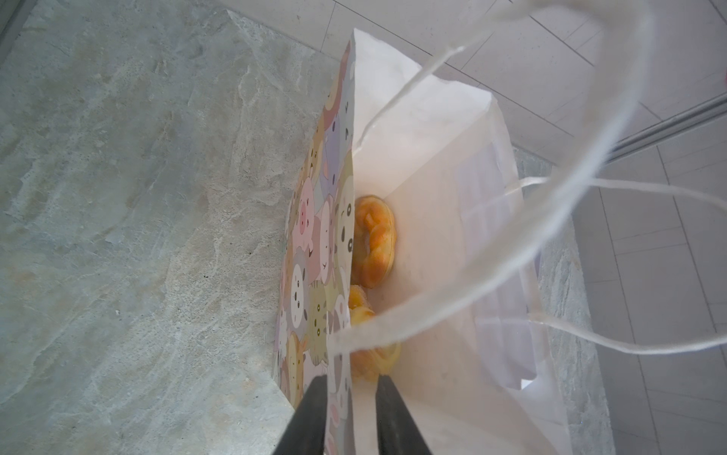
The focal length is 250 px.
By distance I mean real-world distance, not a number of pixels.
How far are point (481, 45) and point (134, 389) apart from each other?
739 millimetres

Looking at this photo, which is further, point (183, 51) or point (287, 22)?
point (287, 22)

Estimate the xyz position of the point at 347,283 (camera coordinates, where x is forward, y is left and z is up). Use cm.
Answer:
(9.5, 0.3, -1.6)

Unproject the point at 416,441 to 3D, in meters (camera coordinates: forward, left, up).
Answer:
(0.061, -0.015, -0.046)

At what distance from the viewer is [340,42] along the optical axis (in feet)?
1.627

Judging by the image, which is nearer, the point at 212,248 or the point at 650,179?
the point at 212,248

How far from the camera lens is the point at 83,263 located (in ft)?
0.881

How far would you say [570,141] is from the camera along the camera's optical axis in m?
0.692

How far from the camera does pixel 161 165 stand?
1.050ft

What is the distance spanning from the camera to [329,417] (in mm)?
87

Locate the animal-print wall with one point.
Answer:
(314,243)

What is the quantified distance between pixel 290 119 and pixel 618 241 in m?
0.859

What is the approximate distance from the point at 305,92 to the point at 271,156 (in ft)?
0.444

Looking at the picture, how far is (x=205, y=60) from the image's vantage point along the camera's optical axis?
1.234 feet

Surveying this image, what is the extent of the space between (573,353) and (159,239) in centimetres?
83.5

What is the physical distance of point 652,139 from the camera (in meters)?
0.652

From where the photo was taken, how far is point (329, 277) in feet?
0.392
